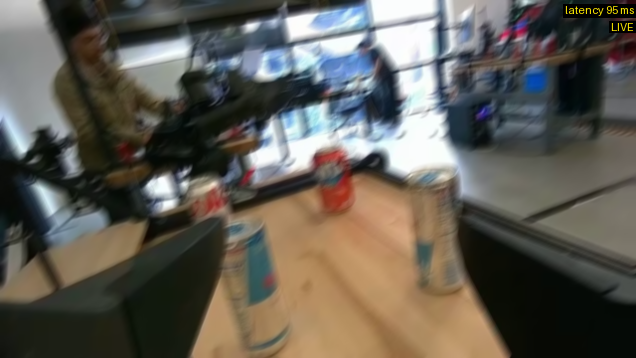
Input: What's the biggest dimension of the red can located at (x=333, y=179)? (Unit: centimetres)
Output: 13.1cm
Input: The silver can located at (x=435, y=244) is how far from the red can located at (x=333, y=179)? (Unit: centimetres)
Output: 28.8cm
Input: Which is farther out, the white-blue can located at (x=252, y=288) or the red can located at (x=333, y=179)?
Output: The red can
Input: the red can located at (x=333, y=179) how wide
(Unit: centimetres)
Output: 6.4cm
